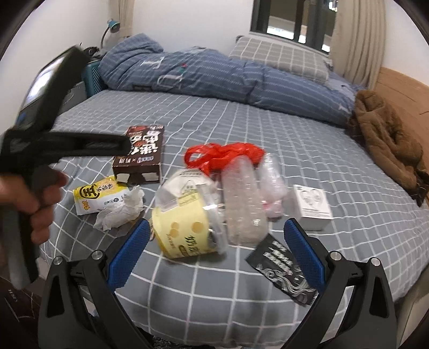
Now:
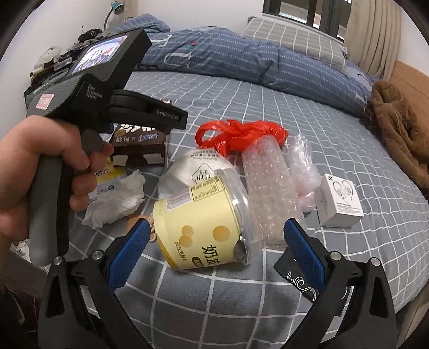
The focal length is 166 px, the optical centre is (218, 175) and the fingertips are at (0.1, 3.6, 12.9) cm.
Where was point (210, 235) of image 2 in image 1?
[190, 228]
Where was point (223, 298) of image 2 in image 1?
[205, 283]
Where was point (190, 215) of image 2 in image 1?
[177, 216]
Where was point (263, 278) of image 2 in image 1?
[237, 268]
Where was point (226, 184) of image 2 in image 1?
[202, 195]
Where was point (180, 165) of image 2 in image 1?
[171, 182]
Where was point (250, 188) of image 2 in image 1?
[226, 198]
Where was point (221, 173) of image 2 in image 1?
[198, 187]
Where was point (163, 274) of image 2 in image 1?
[158, 264]
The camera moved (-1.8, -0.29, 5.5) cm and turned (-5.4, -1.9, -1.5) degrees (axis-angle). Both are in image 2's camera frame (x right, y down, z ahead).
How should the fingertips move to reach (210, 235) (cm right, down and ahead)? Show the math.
Same point in image 1: (190, 228)
Lens distortion: too large to triangulate
Depth by eye ≈ 10.5 cm
Right of the camera ≈ -0.5 cm
Down from the camera ≈ 4.0 cm
Offset = (right, down, depth) - fingertips = (-0.5, 4.0, 10.5) - (0.1, 3.6, 12.9) = (-0.6, 0.4, -2.4) cm
If I closed now, would that point be between the fingertips? yes
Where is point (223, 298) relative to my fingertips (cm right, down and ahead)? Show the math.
Same point in image 1: (205, 283)
Lens distortion: too large to triangulate
Depth by eye ≈ 12.1 cm
Right of the camera ≈ 0.5 cm
Down from the camera ≈ 11.3 cm
Offset = (right, down, depth) - fingertips = (0.5, 11.3, 12.1) - (0.1, 3.6, 12.9) = (0.4, 7.7, -0.8) cm
If I closed now, would that point be between the fingertips? no
